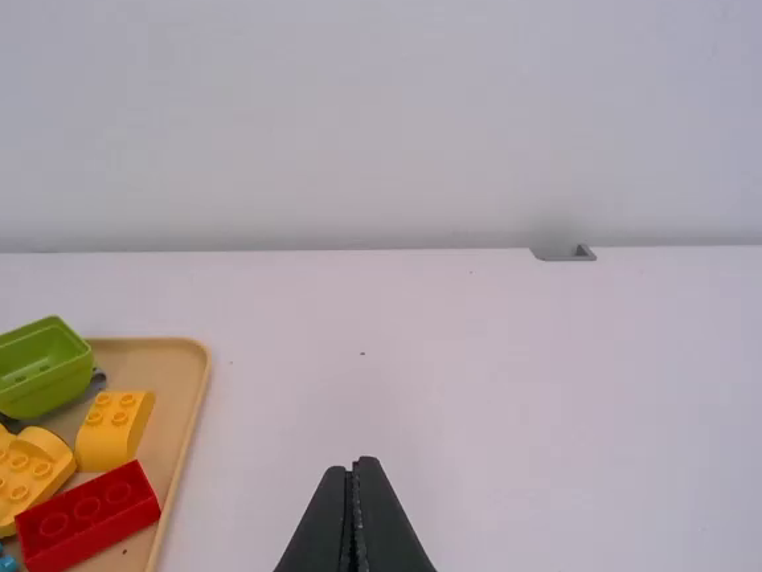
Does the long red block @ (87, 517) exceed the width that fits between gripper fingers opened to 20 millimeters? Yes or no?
Yes
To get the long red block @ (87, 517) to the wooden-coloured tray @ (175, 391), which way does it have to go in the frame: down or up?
Up
